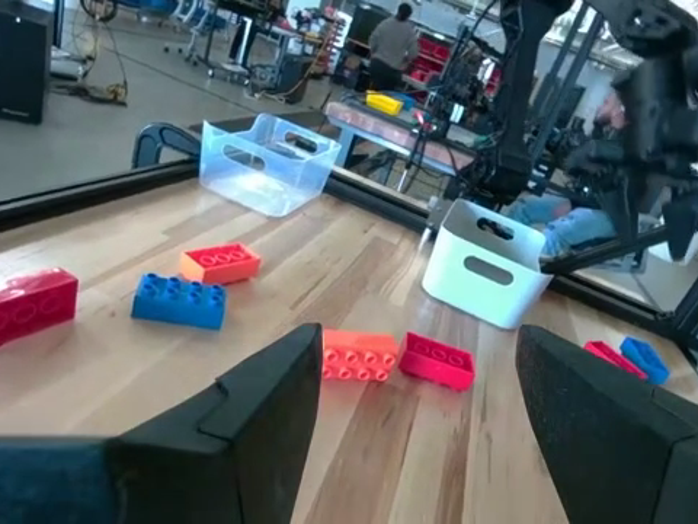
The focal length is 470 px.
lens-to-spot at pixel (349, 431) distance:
12.5in
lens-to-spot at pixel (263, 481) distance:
2.7in
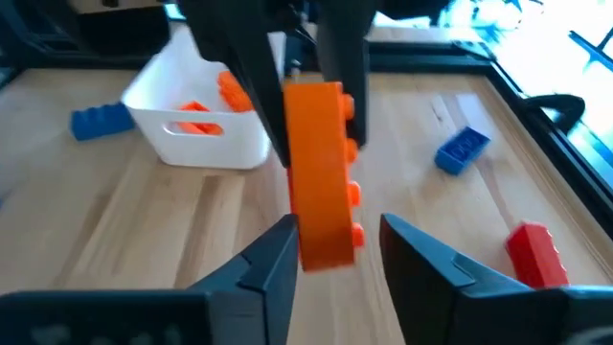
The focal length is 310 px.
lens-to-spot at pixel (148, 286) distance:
10.1in
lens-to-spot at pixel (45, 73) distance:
18.6in
